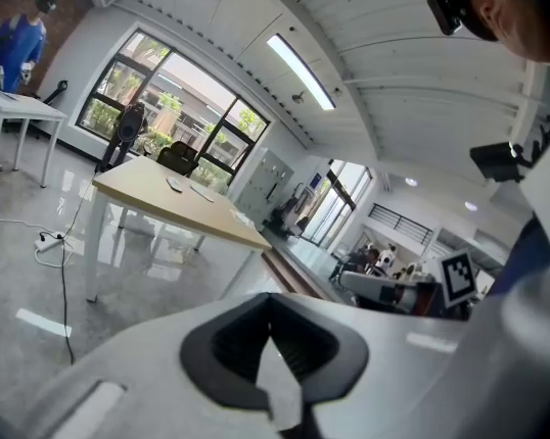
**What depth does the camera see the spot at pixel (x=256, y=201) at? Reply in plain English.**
From the lens, the spot at pixel (x=256, y=201) is about 3.19 m away.

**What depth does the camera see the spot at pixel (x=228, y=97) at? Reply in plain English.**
From the lens, the spot at pixel (x=228, y=97) is about 2.57 m away.

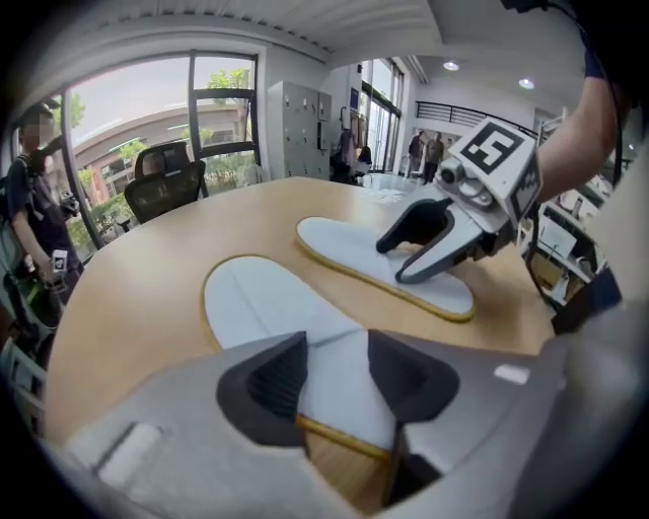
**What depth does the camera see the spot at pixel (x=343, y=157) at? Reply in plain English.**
From the lens, the spot at pixel (x=343, y=157) is about 2.62 m away.

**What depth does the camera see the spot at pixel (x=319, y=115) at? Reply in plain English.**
From the lens, the spot at pixel (x=319, y=115) is about 1.69 m away.

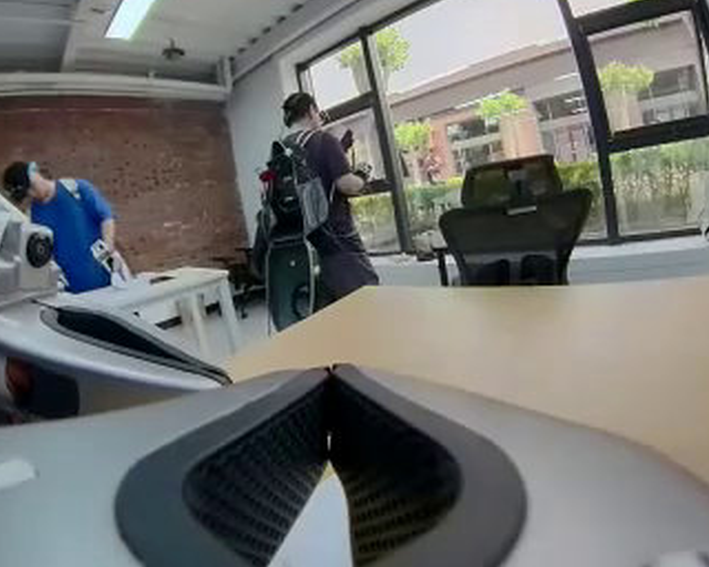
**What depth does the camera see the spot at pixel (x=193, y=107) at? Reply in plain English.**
From the lens, the spot at pixel (x=193, y=107) is about 3.12 m away.

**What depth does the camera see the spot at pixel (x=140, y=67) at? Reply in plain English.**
From the lens, the spot at pixel (x=140, y=67) is about 2.54 m away.

